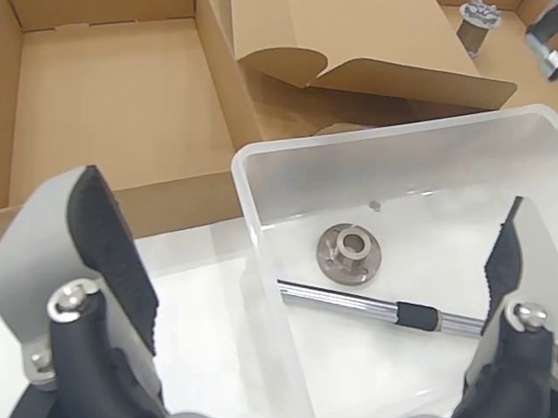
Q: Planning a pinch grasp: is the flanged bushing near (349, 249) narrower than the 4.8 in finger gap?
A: yes
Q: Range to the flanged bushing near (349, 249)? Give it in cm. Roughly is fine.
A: approximately 36 cm
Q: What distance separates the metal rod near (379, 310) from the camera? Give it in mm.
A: approximately 335 mm
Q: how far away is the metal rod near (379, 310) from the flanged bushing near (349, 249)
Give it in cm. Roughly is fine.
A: approximately 6 cm
